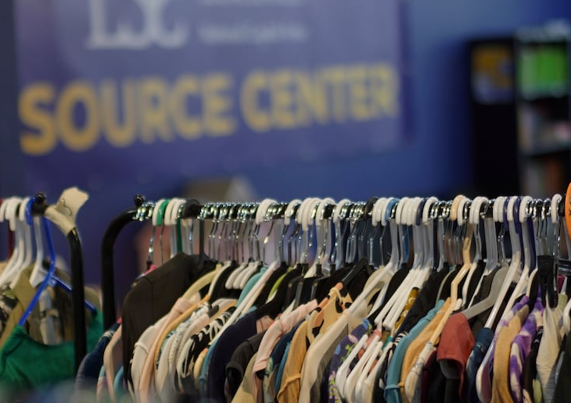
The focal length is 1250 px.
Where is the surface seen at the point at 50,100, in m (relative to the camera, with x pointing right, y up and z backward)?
(-1.12, 0.48, -5.96)

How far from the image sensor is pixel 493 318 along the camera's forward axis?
7.20ft

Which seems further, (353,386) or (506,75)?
(506,75)

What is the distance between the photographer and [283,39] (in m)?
7.70

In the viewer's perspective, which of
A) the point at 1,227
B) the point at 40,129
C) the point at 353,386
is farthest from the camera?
the point at 40,129

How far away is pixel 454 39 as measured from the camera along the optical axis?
9647 mm

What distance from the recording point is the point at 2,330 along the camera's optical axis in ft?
8.33

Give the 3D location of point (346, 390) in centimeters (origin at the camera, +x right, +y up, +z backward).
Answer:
(10, -32, -210)

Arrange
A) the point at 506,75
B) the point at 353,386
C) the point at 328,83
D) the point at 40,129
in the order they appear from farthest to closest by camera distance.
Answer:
the point at 506,75 → the point at 328,83 → the point at 40,129 → the point at 353,386

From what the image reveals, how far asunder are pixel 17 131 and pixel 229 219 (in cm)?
234

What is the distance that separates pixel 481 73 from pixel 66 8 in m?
4.49

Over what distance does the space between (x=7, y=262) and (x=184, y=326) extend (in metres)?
0.53

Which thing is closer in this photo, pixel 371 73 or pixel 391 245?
pixel 391 245

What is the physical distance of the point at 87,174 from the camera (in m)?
6.23

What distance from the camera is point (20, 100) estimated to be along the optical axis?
19.0ft

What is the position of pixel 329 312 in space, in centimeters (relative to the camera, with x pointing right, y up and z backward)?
(8, -20, -228)

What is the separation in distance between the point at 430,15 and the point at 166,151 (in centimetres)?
320

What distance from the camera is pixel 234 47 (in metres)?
7.31

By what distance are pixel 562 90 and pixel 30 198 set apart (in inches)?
336

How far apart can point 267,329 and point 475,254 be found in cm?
46

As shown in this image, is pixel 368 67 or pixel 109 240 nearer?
pixel 109 240

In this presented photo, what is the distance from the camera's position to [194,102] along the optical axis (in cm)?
702

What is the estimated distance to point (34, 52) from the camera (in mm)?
5871
